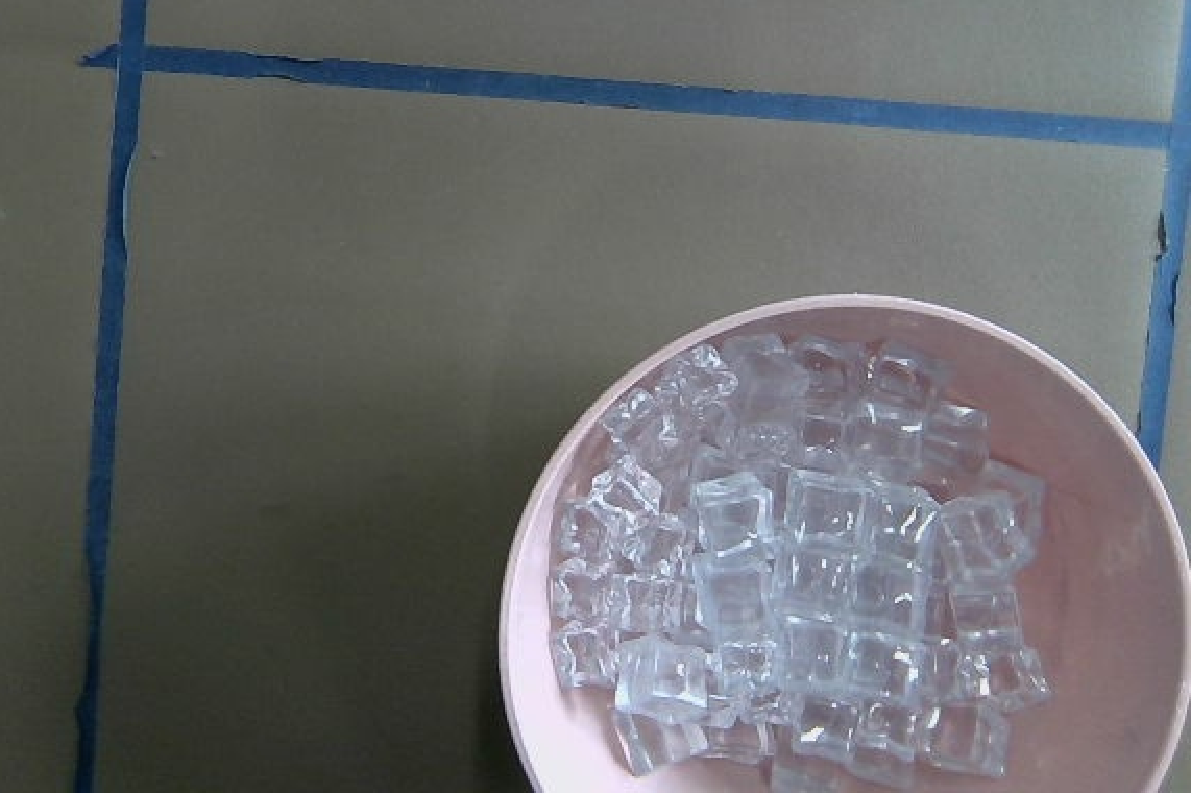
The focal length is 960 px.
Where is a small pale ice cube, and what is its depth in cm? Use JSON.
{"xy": [651, 741], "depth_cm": 32.8}
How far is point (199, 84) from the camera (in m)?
0.373
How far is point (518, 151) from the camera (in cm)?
37.2
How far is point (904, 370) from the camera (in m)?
0.322
